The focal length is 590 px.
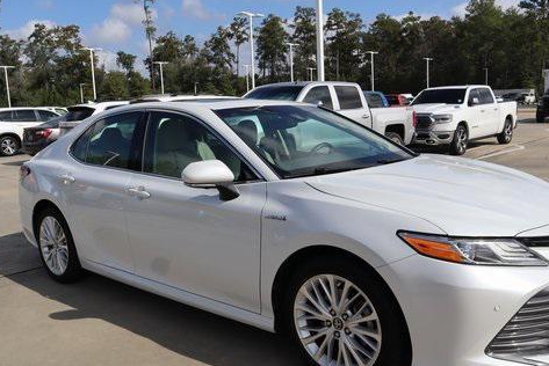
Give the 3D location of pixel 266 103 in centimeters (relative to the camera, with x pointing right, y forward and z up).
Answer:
(-6, 439, 59)

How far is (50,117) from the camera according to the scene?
72.4ft

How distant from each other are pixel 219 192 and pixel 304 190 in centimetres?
56

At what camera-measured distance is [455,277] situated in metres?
2.68

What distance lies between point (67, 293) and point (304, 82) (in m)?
8.26

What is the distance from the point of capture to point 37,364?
3749mm

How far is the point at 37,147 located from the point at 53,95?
6360 cm

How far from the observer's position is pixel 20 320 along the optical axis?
14.7 feet

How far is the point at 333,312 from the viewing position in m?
3.15

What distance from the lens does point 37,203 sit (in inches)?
211

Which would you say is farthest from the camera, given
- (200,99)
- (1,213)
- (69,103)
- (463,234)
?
(69,103)

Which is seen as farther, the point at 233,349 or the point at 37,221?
the point at 37,221

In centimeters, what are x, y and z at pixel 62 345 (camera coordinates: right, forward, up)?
(-141, 400, -109)

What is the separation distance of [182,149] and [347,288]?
164 cm

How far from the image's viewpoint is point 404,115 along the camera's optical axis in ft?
43.5

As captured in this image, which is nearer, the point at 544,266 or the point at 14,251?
the point at 544,266

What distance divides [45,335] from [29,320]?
368mm

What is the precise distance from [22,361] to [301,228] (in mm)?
2038

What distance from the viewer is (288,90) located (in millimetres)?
12079

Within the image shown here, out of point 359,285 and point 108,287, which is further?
point 108,287

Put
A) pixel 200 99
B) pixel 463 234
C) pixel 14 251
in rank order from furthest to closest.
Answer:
pixel 14 251
pixel 200 99
pixel 463 234

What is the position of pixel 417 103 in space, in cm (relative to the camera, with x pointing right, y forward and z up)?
(392, 1603, 218)

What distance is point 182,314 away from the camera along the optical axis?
4.45 metres
